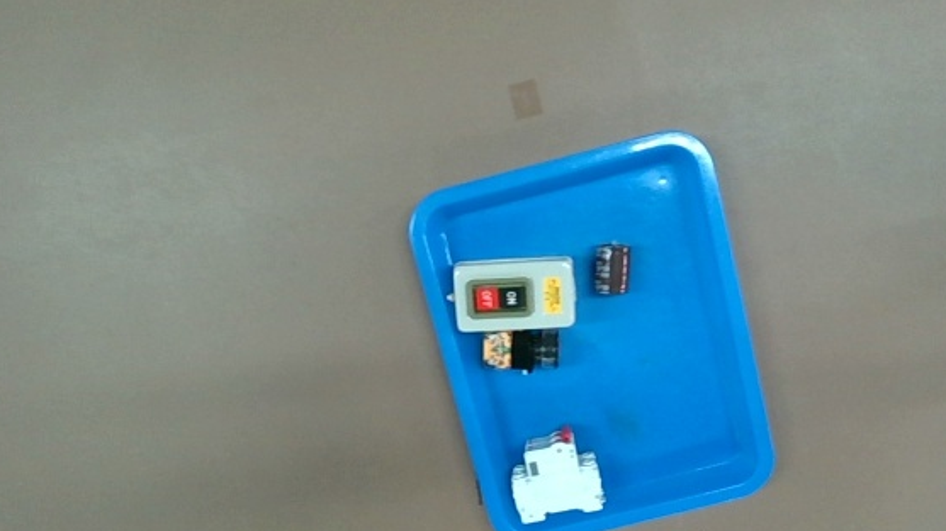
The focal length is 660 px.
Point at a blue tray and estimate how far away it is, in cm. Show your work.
Location: (658, 389)
Endpoints: (551, 161), (641, 522)
Size in the image = √((641 − 551)² + (522 − 161)²) = 372 px
Physical size ≈ 32.9 cm
Depth = focal length × physical size / size in the image = 660 × 32.9 / 372 = 58.4 cm
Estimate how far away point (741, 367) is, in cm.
57.7
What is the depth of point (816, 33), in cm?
55.5
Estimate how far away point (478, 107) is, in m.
0.568
